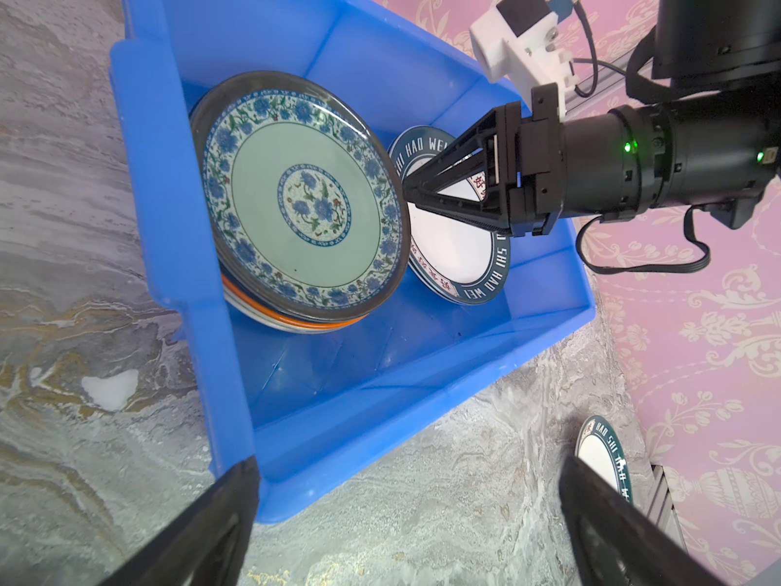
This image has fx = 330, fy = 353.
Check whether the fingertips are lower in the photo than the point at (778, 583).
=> No.
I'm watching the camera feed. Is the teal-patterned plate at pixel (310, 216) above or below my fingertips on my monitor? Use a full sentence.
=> In the camera image, the teal-patterned plate at pixel (310, 216) is above the fingertips.
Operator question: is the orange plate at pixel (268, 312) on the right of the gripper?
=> No.
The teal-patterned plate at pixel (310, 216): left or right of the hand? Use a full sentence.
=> Measured against the claw, the teal-patterned plate at pixel (310, 216) lies left.
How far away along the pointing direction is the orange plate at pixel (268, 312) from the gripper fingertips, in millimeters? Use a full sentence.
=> The along-axis distance from the fingertips to the orange plate at pixel (268, 312) works out to 94 mm.
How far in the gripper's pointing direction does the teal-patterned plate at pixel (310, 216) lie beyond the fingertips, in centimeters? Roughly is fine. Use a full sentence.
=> The fingertips would draw even with the teal-patterned plate at pixel (310, 216) after a forward move of 15 cm.
